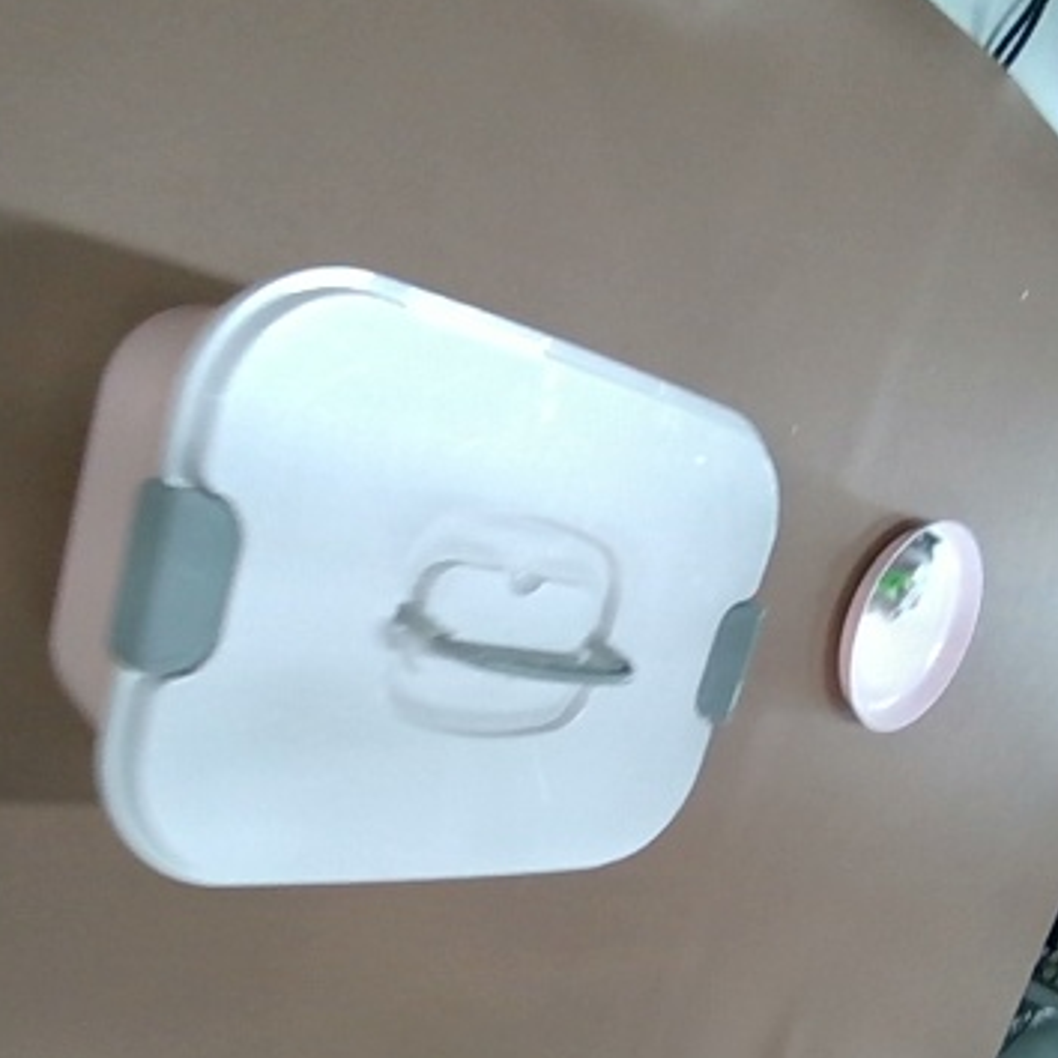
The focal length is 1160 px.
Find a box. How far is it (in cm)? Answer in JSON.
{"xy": [345, 506], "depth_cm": 42.7}
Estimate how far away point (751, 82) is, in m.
0.682
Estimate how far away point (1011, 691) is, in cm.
115.8
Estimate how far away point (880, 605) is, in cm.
92.7
